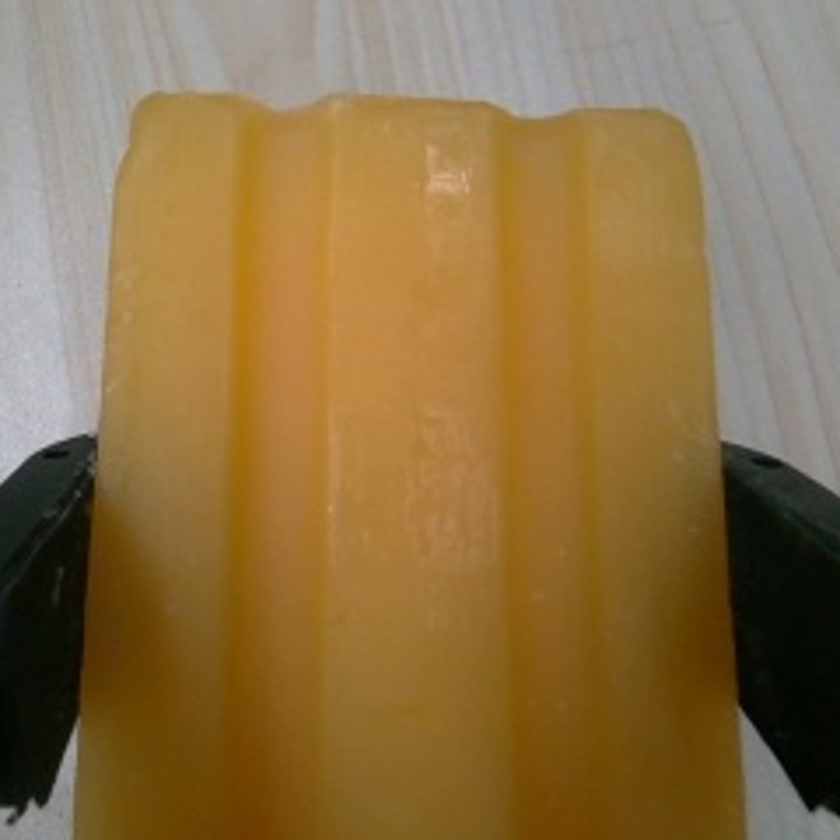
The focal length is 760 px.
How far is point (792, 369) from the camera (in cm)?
17.8
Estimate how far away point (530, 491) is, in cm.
8.2
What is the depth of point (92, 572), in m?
0.083
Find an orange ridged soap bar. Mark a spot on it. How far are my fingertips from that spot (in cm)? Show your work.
Where the fingertips would meet: at (380, 463), depth ~ 11.2 cm
Orange ridged soap bar: at (411, 649), depth ~ 7.8 cm
Ahead = object depth - fingertip depth = 7.8 - 11.2 = -3.4 cm
Right of the fingertips ~ 0.0 cm
Down from the fingertips ~ 1.7 cm
Distance = sqrt(ahead**2 + right**2 + down**2) = sqrt((-3.4)**2 + 0.0**2 + 1.7**2) = 3.8 cm
